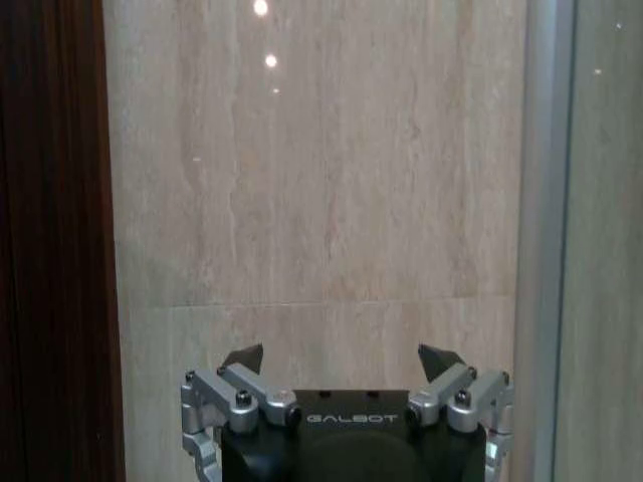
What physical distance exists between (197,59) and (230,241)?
0.17 metres

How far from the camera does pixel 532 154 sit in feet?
1.36

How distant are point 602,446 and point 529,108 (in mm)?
384

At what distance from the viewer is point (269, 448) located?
0.382 ft

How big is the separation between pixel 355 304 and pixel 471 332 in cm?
16.8

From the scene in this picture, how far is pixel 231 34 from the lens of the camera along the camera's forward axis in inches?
14.98

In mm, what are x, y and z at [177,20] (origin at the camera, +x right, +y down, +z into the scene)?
(-172, -196, 372)

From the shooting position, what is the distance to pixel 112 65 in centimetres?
36.7

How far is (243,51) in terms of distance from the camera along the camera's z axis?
15.10 inches

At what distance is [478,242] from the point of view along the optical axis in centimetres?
43.7

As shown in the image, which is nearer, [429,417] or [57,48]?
[429,417]

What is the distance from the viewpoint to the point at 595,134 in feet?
1.44

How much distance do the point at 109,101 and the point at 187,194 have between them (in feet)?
0.38

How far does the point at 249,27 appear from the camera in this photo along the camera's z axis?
38.2 cm

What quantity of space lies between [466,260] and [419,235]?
7.2cm

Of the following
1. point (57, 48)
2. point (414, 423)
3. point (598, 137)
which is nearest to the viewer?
point (414, 423)

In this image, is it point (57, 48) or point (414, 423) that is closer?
point (414, 423)

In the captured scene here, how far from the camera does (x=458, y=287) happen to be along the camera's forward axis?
0.44m

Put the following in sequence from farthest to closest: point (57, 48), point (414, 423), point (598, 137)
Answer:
point (598, 137) > point (57, 48) > point (414, 423)

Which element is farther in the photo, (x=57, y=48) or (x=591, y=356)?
(x=591, y=356)

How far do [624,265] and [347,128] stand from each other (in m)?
0.43

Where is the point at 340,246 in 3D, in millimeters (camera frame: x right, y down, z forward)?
(19, 0, 415)

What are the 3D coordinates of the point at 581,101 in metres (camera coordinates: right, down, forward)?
(0.309, -0.131, 0.389)
